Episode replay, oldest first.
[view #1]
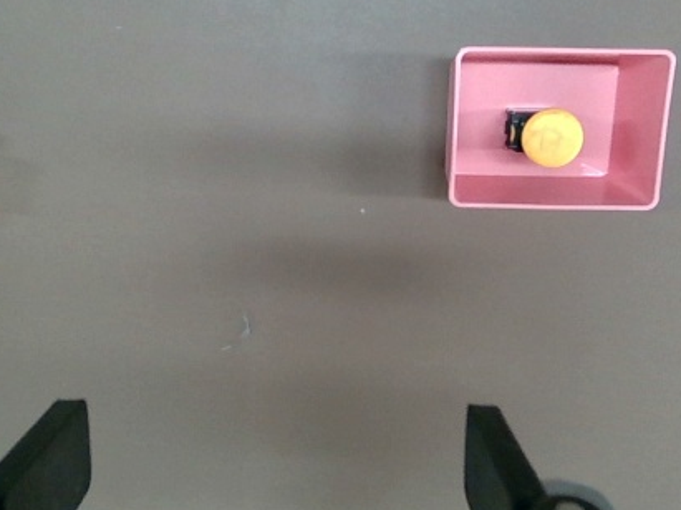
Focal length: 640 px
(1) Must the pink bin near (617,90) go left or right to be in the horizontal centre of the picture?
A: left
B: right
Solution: A
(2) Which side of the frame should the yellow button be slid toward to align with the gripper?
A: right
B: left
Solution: B
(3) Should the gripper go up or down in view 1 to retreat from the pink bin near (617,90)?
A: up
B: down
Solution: B
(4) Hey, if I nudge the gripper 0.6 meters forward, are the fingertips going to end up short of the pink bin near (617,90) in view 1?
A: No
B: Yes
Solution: A
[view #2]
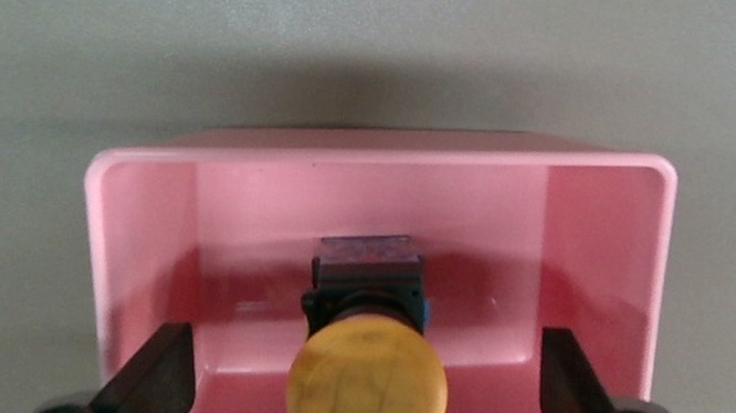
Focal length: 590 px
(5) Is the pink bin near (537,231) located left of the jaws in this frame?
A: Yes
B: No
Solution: B
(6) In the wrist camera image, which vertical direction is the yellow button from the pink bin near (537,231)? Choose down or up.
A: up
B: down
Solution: B
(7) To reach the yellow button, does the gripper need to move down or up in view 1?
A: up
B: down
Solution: A
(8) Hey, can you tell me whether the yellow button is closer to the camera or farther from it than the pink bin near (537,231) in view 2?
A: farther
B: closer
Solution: B
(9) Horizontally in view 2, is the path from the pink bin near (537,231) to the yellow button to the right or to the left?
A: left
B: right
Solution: A
